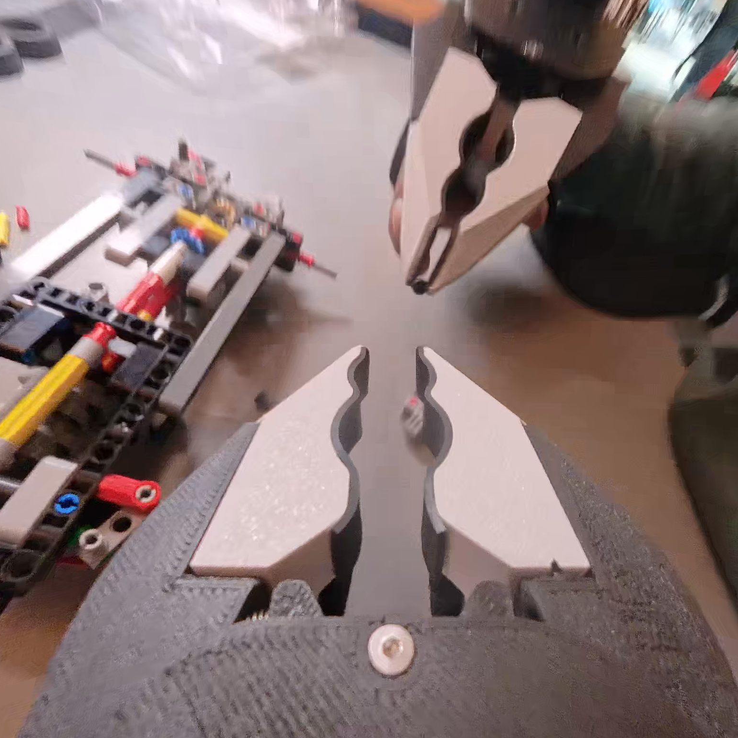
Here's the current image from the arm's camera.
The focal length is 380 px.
The half-built lego chassis at (84, 349): less than 33 centimetres from camera? Write 1 for yes and 0 for no.
Answer:
1
How much extra distance from the camera does the spot at pixel (451, 118) have compared with the spot at pixel (369, 710) in centimeters? A rough figure will do. Write numbers in words.
Answer:
Twelve centimetres.
Camera distance of the spot at pixel (253, 35) in centimeters? A rough figure will do. Write numbers in words.
Answer:
Forty-one centimetres.
How big is the depth gap between the spot at pixel (612, 120) and the spot at pixel (611, 546) in centimeters? A rough figure will do. Write numbers in words.
Answer:
Ten centimetres.
The spot at pixel (454, 531) or the spot at pixel (304, 80): which one is farther away from the camera?
Answer:
The spot at pixel (304, 80).
What's the distance between the spot at pixel (304, 80) and the half-built lego chassis at (84, 349) in centimeters? A rough figure will do. Write numbers in words.
Answer:
Forty-two centimetres.
How far does the spot at pixel (611, 546) sit from the spot at pixel (253, 35) in centimeters? A rough figure will do. Write numbers in words.
Answer:
Fifty-two centimetres.
